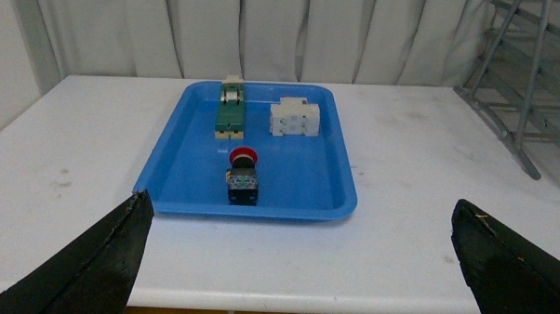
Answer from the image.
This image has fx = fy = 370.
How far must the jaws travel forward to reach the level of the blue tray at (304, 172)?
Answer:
33.6 cm
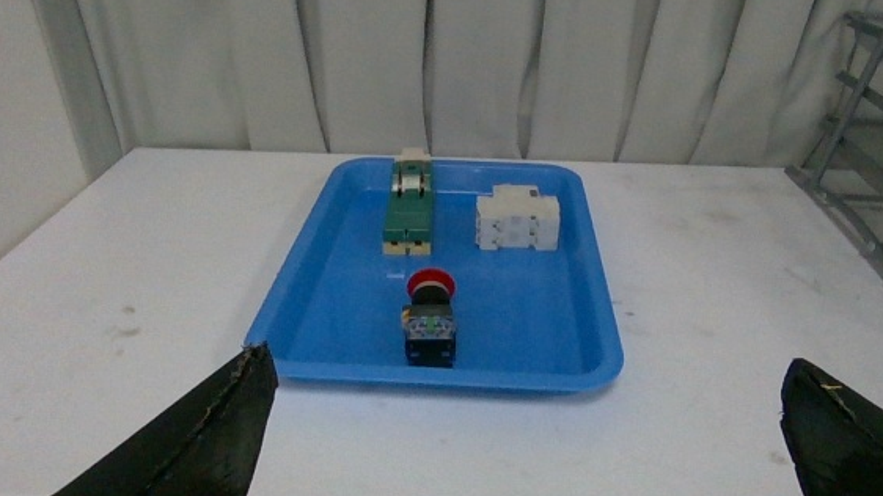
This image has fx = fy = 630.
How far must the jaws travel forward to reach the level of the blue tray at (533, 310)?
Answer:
33.9 cm
